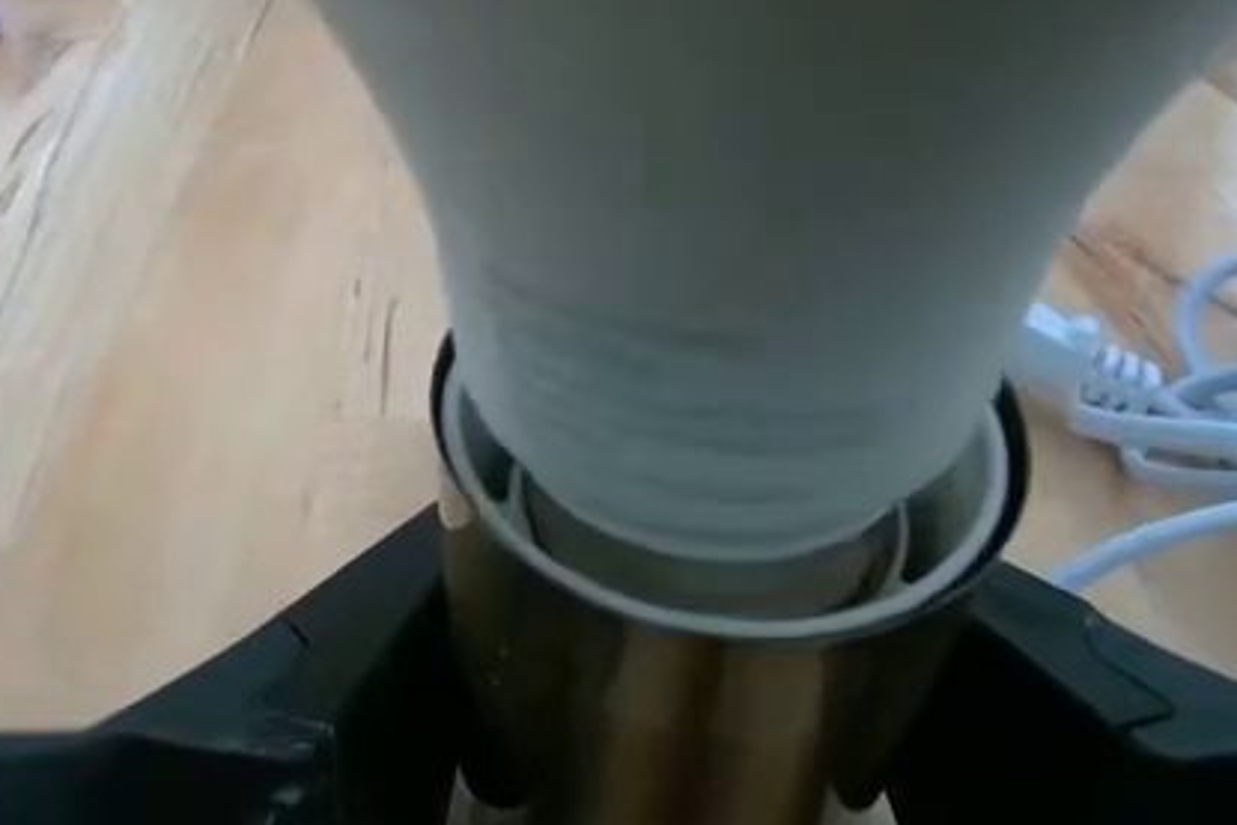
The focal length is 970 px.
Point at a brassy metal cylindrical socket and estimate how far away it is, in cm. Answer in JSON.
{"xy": [698, 695], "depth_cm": 7.0}
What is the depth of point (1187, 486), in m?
0.155
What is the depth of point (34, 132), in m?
0.249
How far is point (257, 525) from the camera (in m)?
0.157
